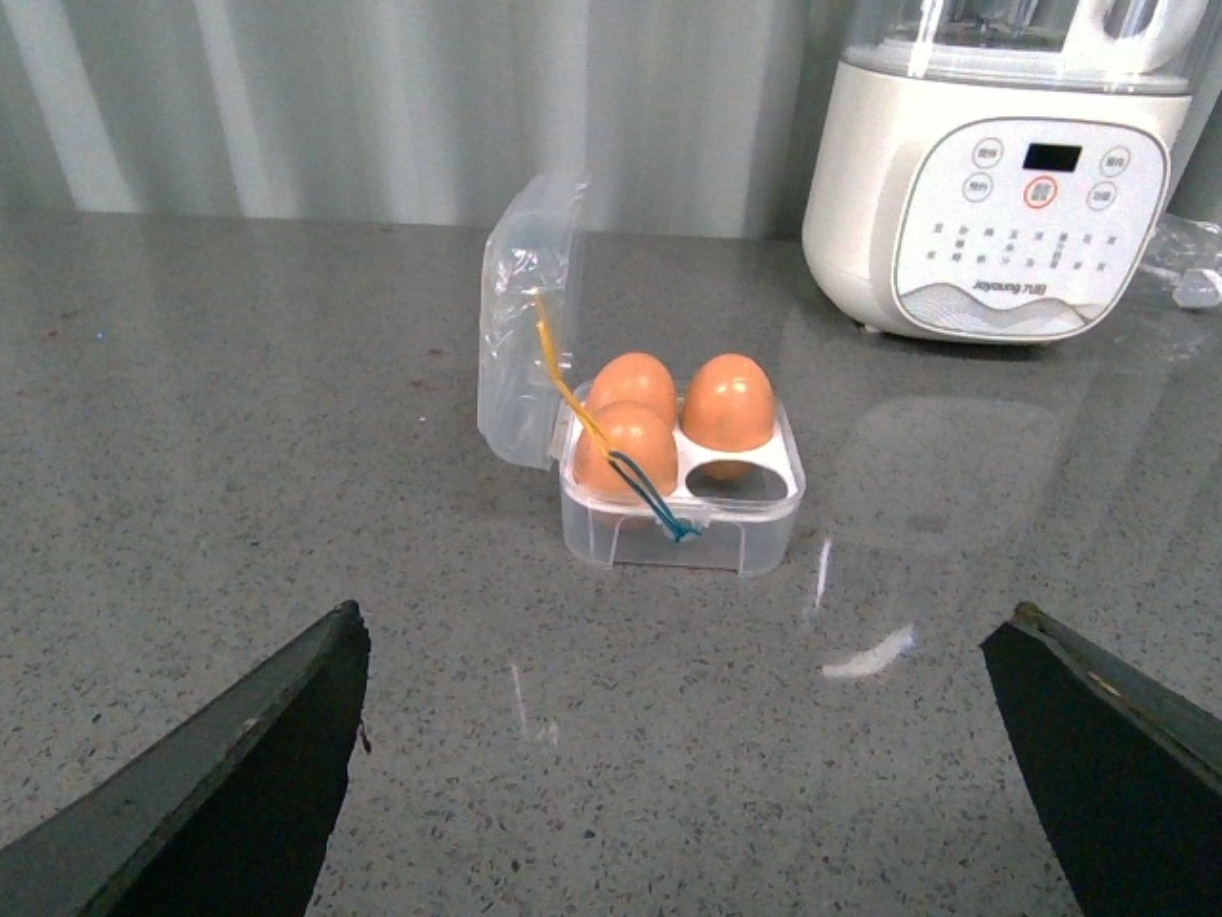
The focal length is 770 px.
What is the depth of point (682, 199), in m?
0.721
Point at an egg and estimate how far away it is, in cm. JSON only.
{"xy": [634, 377], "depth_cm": 33.0}
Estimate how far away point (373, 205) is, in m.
0.718
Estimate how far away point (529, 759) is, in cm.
23.5
